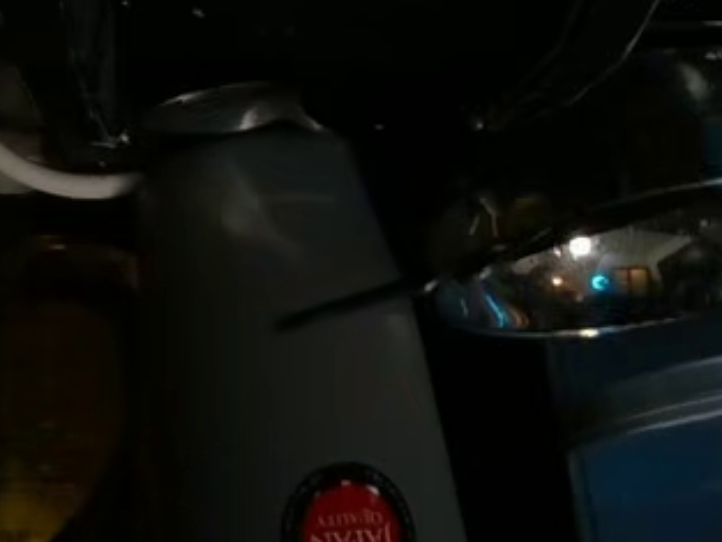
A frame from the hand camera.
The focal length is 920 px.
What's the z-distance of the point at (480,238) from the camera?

about 0.328 meters

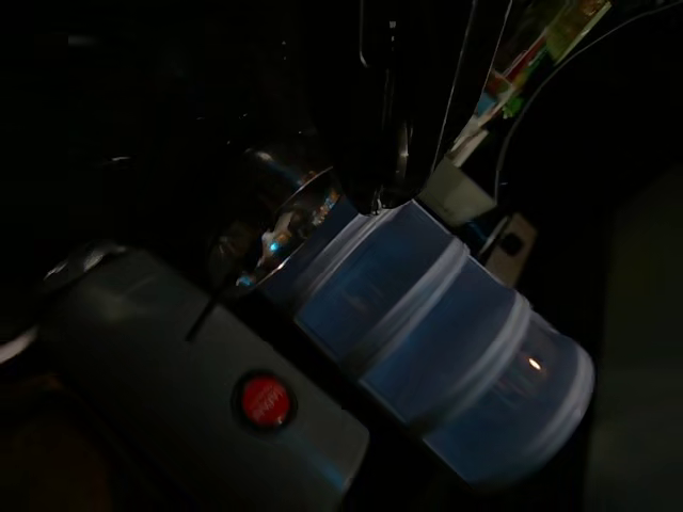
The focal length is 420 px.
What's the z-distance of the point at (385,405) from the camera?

about 0.464 meters

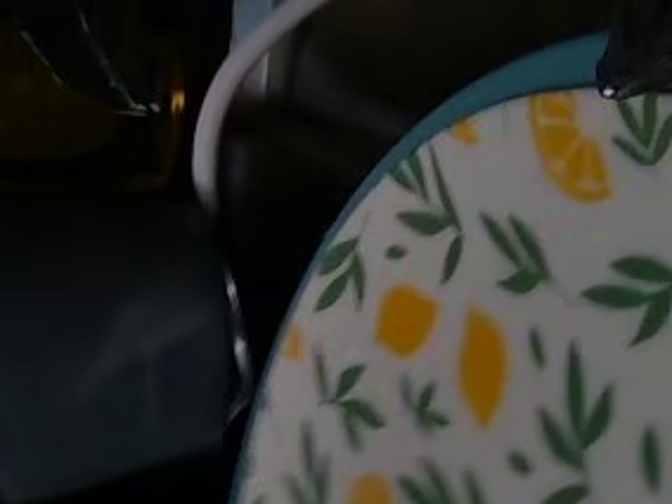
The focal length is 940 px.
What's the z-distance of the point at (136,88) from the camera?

about 0.098 meters

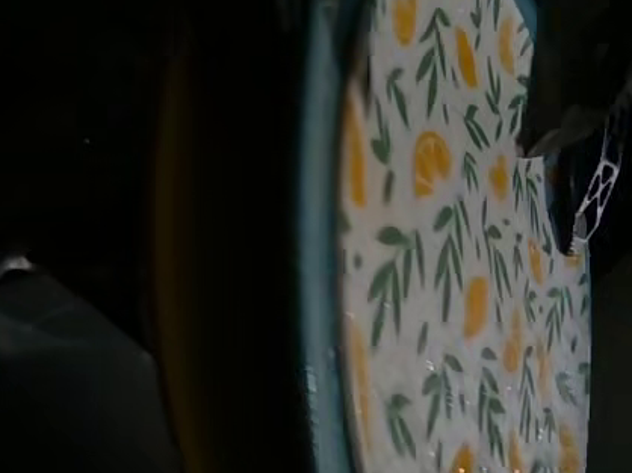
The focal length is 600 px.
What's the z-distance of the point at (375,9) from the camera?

about 0.105 meters

